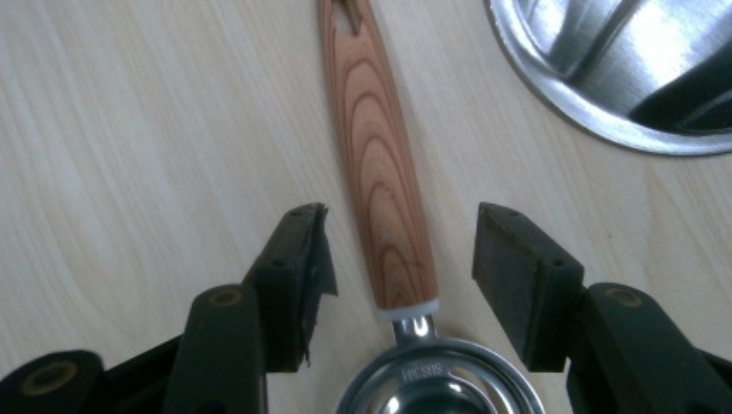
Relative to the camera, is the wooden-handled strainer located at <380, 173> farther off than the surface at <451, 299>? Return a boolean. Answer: false
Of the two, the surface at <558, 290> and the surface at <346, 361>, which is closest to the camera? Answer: the surface at <558, 290>
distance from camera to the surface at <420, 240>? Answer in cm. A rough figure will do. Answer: 13 cm
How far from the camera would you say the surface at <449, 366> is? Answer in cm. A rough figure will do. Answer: 13 cm
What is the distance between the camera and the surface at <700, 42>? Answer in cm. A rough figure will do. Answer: 14 cm
